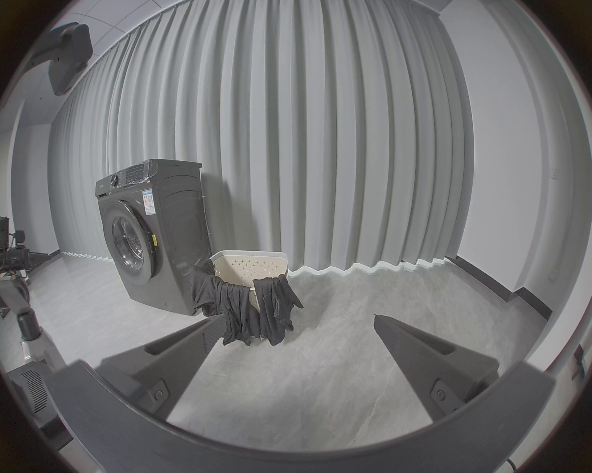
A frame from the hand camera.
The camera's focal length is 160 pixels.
Quick one: depth of the spot at pixel column 388, row 359? Use centimetres. Roughly is fine. 53 cm from the camera.
Quick one: depth of the spot at pixel column 158, row 313? Use centimetres. Roughly is fine. 75 cm from the camera.
Quick one: depth of the spot at pixel column 417, row 211? Use centimetres. Roughly is fine. 110 cm from the camera.
Quick one: depth of the spot at pixel column 380, row 142? Use centimetres. Roughly is fine. 94 cm from the camera.
